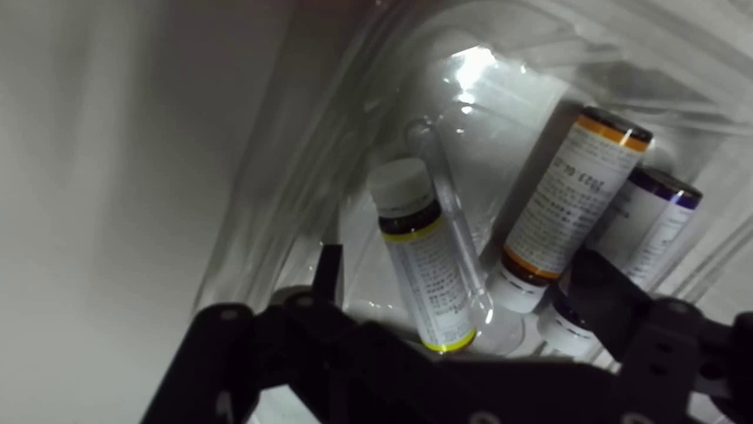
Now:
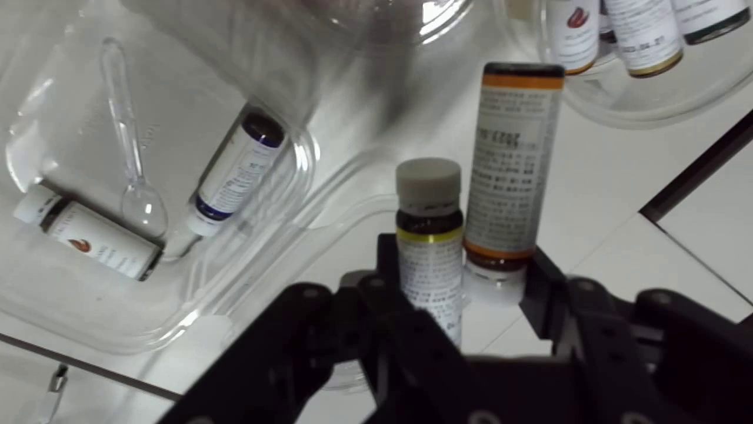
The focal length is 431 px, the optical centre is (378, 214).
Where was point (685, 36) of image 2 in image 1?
out of view
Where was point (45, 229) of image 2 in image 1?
hidden
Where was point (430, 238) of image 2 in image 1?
moved
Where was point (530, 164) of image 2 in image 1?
moved
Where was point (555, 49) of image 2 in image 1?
out of view
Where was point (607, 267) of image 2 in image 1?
out of view
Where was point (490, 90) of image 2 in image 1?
moved
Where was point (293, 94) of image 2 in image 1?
[700, 124]
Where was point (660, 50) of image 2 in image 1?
out of view
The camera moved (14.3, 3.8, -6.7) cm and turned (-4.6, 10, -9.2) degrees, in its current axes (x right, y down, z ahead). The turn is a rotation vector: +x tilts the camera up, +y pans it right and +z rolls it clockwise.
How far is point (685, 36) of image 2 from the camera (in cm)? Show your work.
In image 1: out of view, so can't triangulate
Depth ≈ 19.2 cm
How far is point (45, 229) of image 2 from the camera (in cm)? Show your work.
In image 1: hidden, so can't triangulate
Depth ≈ 25.6 cm
